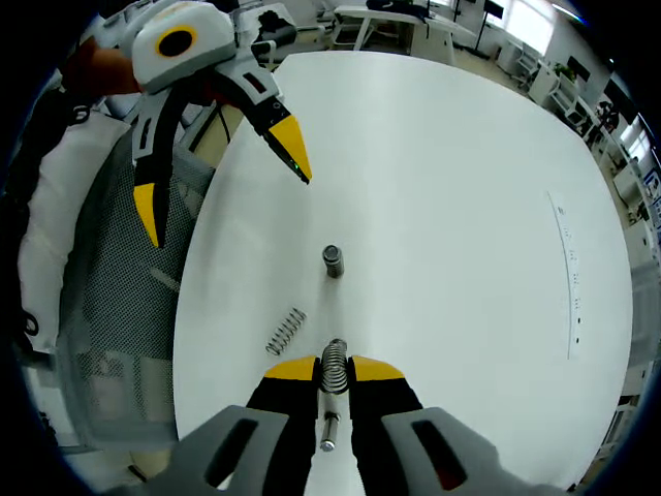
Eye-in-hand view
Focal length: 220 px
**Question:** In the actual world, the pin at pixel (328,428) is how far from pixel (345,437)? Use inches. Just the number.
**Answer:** 1.8

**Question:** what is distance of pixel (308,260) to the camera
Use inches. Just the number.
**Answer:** 9.2

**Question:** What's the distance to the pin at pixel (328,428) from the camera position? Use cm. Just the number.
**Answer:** 15.0

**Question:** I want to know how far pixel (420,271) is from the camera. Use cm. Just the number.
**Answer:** 22.2

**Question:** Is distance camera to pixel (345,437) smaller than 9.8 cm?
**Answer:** no

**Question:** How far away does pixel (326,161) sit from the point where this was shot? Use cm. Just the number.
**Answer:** 27.4

